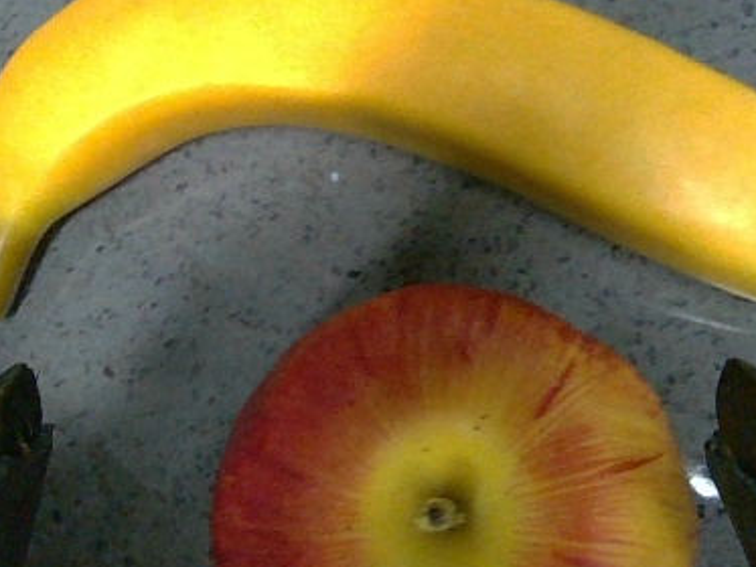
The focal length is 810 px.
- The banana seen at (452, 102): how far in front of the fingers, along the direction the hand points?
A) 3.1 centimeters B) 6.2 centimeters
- B
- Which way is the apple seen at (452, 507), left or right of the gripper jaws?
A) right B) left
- A
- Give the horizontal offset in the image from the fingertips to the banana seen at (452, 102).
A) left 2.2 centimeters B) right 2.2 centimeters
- B
